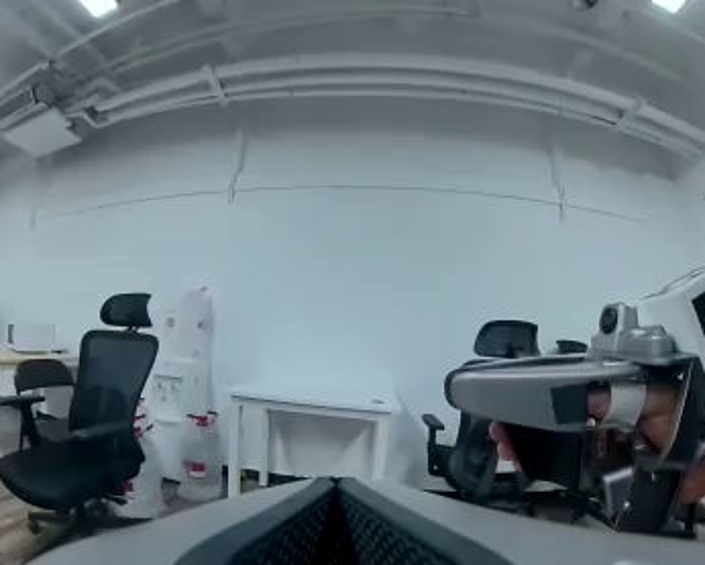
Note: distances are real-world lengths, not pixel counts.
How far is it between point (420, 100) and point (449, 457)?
2528 mm

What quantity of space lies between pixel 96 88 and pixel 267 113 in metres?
1.527

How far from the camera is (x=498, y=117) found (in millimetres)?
2273

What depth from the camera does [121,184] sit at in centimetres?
240.3

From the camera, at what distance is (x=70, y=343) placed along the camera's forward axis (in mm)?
2139

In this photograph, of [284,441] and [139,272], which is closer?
[284,441]

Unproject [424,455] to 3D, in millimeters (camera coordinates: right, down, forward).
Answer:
(497, 1125, 1808)

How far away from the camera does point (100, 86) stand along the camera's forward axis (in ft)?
6.435

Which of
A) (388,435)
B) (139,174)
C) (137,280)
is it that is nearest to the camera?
(388,435)

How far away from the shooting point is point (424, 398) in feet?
6.183

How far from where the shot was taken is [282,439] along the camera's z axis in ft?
6.113

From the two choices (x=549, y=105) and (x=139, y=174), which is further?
(x=139, y=174)

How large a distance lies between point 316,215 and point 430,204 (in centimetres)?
79.3

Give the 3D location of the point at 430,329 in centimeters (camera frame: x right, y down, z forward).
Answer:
(51.3, 29.6, 196.6)

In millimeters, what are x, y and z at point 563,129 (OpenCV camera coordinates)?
(1728, -1306, 2233)

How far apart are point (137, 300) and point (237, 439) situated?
87.5 centimetres

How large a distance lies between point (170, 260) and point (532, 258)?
2673 millimetres

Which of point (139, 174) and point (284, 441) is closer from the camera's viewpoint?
point (284, 441)

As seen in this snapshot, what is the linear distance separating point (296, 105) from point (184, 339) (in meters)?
2.033

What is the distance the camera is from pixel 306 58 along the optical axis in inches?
70.12

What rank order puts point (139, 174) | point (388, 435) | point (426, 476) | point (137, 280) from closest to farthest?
point (388, 435) → point (426, 476) → point (137, 280) → point (139, 174)

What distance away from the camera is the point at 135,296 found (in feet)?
4.452

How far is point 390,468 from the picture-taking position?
1.803 meters
